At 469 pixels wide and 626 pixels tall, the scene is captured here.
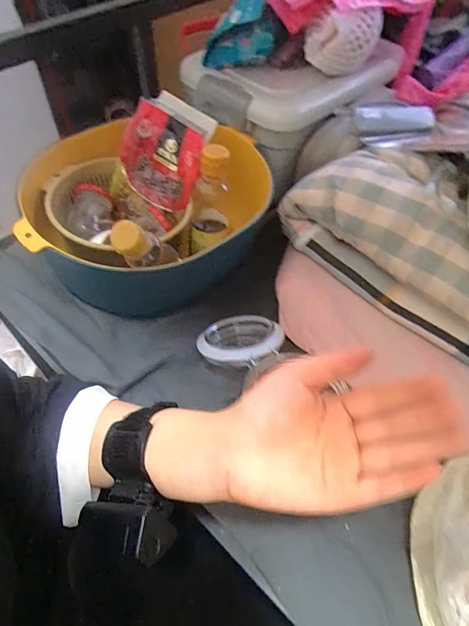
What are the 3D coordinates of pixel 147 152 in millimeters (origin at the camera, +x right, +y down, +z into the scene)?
(-109, -196, 501)

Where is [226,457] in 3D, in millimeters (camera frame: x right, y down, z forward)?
(-5, 86, 222)

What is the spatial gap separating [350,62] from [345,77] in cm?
2.0

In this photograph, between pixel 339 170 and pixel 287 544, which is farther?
pixel 339 170

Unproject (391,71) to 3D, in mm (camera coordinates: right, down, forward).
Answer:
(222, -338, 598)

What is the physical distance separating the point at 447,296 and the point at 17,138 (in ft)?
1.610

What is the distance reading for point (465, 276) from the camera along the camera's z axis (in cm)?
36.9

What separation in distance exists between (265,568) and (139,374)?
0.220 m

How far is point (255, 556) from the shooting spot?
12.67 inches

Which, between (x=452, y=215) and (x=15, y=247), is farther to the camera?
(x=15, y=247)

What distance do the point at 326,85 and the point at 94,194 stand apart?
33.1cm

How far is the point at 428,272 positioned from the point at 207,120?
0.292 metres

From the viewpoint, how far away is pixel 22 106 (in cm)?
43.3

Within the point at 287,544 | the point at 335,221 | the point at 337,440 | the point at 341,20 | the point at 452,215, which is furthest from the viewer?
the point at 341,20

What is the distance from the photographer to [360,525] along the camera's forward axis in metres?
0.328

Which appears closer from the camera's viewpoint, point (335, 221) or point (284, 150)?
point (335, 221)

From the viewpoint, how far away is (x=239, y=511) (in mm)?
341

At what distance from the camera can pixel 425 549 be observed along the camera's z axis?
0.304m

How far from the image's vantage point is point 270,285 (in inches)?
19.28

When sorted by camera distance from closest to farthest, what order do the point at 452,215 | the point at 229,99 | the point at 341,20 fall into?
the point at 452,215
the point at 341,20
the point at 229,99

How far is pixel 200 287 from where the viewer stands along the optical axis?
50.2 cm

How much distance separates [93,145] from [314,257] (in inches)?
11.87

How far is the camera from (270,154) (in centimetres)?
54.1
